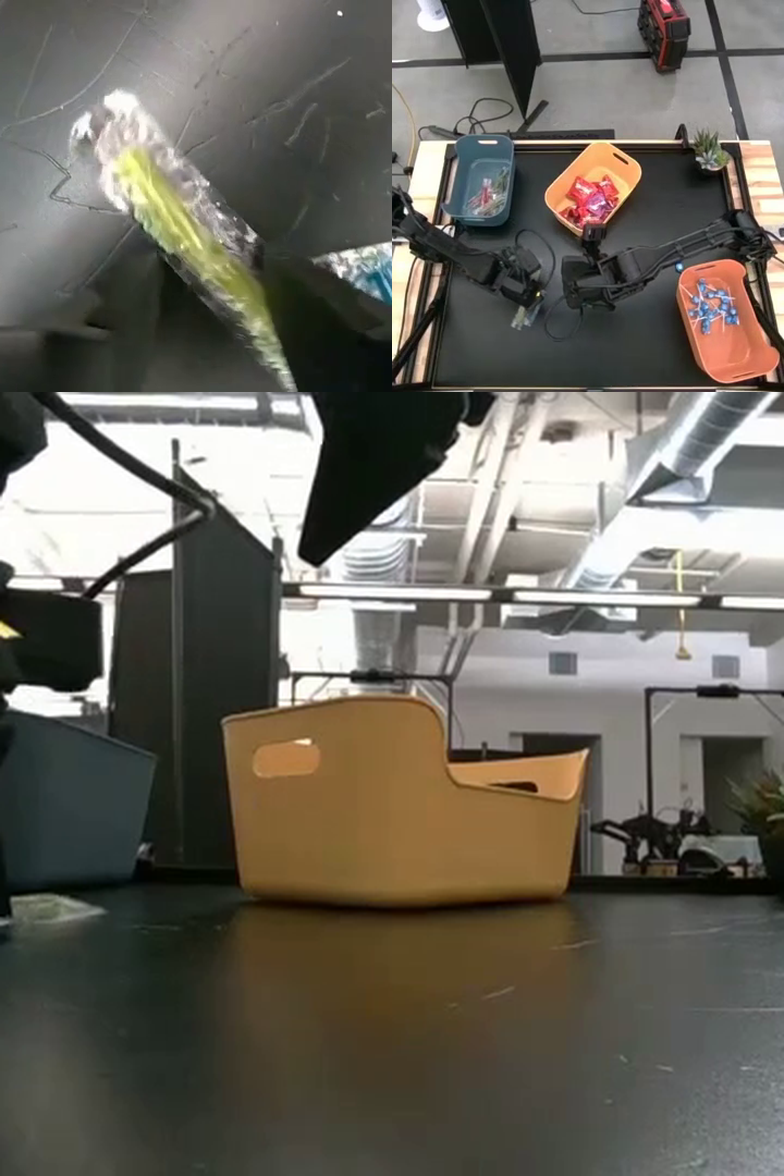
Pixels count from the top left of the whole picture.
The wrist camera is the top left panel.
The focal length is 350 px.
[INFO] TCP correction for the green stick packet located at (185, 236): left by 0.8 cm / up by 1.8 cm
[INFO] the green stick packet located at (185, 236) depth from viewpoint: 8.6 cm
